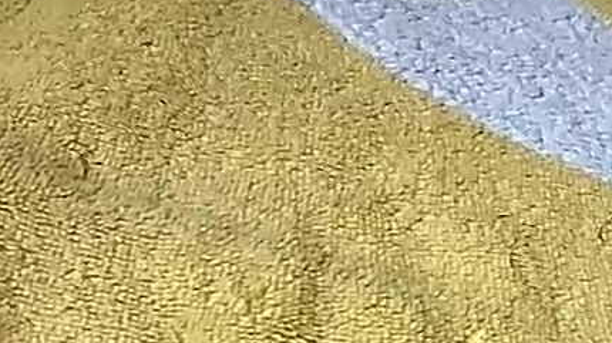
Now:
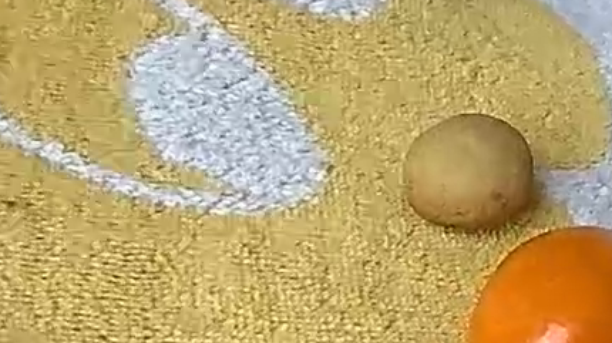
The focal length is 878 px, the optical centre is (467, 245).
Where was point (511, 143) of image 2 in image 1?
out of view
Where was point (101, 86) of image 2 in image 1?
out of view
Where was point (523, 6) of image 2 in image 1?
out of view
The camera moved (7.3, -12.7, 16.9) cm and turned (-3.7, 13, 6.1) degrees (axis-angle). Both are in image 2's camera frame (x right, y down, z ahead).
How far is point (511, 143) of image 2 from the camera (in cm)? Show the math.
In image 1: out of view, so can't triangulate
Depth by eye ≈ 18.8 cm
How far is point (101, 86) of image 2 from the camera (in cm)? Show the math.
In image 1: out of view, so can't triangulate
Depth by eye ≈ 18.4 cm
